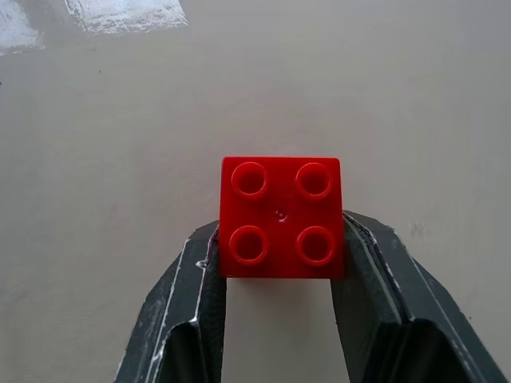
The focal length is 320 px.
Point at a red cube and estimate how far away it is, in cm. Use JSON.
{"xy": [281, 229], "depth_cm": 7.9}
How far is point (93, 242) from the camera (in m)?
0.105
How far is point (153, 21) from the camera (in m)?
0.137
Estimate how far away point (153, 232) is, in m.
0.108
